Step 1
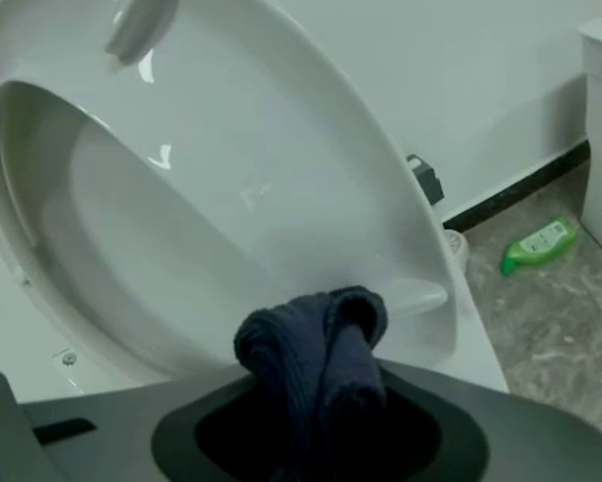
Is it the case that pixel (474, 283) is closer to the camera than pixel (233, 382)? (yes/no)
No

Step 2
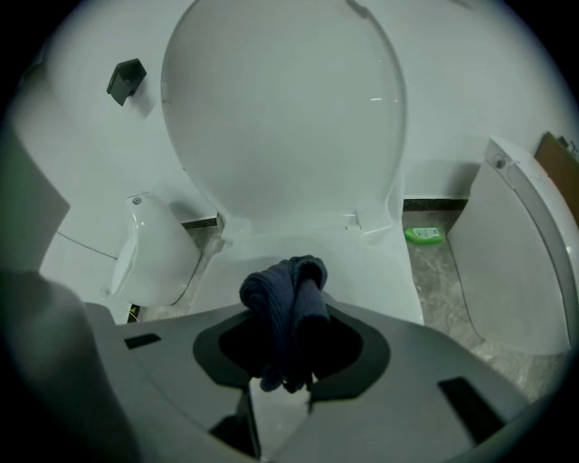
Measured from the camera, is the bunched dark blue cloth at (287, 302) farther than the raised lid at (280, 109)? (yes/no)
No

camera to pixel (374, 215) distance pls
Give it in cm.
19.1

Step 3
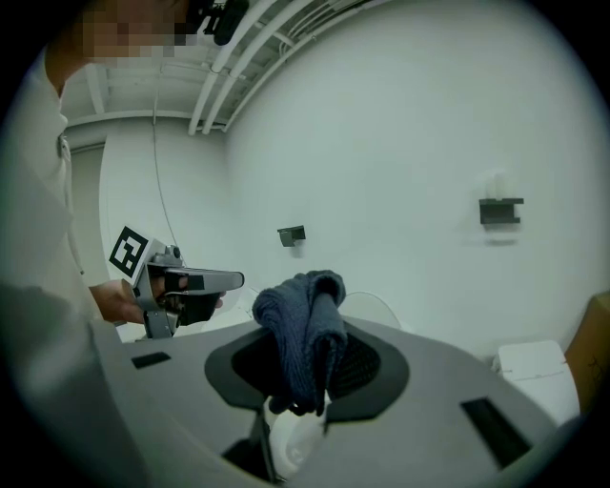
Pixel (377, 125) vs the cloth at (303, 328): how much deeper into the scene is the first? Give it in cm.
46.9

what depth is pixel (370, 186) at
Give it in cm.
65.8

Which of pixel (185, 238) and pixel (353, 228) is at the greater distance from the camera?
pixel (185, 238)

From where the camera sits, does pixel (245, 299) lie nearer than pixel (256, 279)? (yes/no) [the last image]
Yes

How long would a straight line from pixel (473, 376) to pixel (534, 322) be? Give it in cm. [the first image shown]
44.6

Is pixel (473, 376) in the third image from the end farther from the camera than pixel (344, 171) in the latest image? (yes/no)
No

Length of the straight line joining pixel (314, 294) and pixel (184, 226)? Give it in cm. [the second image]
149.7

